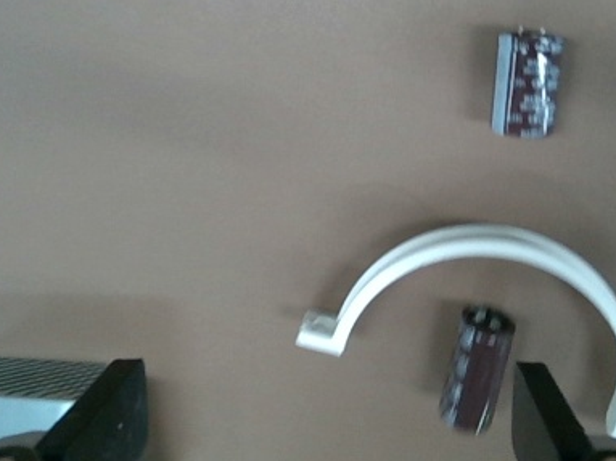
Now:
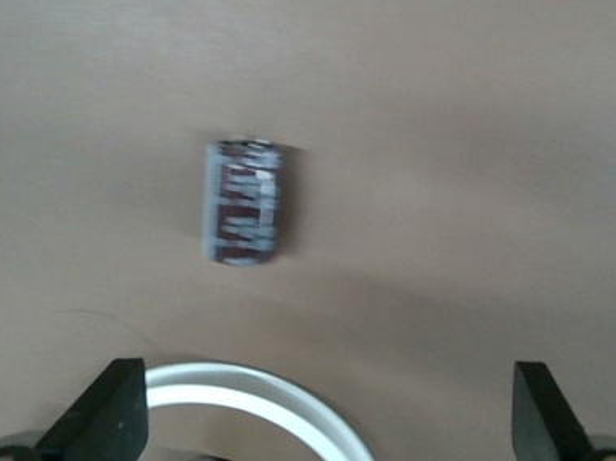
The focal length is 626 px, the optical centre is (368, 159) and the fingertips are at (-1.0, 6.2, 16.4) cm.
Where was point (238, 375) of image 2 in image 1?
[506, 235]
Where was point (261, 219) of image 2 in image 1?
[546, 98]
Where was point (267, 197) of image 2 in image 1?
[552, 80]
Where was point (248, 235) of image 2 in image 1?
[536, 112]
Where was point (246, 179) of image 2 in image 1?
[536, 63]
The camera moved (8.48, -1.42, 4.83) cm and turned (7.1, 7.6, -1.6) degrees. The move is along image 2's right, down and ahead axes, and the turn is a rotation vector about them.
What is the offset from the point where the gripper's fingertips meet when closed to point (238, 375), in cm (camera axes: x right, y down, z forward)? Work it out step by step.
Same point in image 1: (506, 235)
Lens distortion: small
Corrected for the turn = (506, 235) rotated by (-7.1, -7.6, 1.6) degrees = (420, 316)
Disparity in x = 420 - 238 = 182 px
Pixels from centre = 420 - 368 = 52 px
Depth = (focal length * move right - pixels from centre * move ahead) / disparity = (626 * 8.48 - 52 * 4.83) / 182 = (5308.48 - 251.16) / 182 = 5057.32 / 182 = 27.8 cm
Right of the camera = (x - centre x) * depth / focal length = (238 - 368) * 27.8 / 626 = -5.8 cm
Down from the camera = (y - centre y) * depth / focal length = (375 - 159) * 27.8 / 626 = 9.6 cm
From the fingertips = (right, down, depth) - fingertips = (-5.8, 9.6, 27.8) - (-1.0, 6.2, 16.4) = (-4.8, 3.4, 11.4) cm
Between the fingers? no
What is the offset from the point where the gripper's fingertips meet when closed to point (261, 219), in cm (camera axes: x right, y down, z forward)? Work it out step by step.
Same point in image 1: (546, 98)
Lens distortion: small
Corrected for the turn = (546, 98) rotated by (-7.1, -7.6, 1.6) degrees = (459, 180)
Disparity in x = 459 - 261 = 198 px
Pixels from centre = 459 - 368 = 91 px
Depth = (focal length * move right - pixels from centre * move ahead) / disparity = (626 * 8.48 - 91 * 4.83) / 198 = (5308.48 - 439.53) / 198 = 4868.95 / 198 = 24.6 cm
Right of the camera = (x - centre x) * depth / focal length = (261 - 368) * 24.6 / 626 = -4.2 cm
Down from the camera = (y - centre y) * depth / focal length = (219 - 159) * 24.6 / 626 = 2.4 cm
From the fingertips = (right, down, depth) - fingertips = (-4.2, 2.4, 24.6) - (-1.0, 6.2, 16.4) = (-3.2, -3.8, 8.2) cm
Between the fingers? no
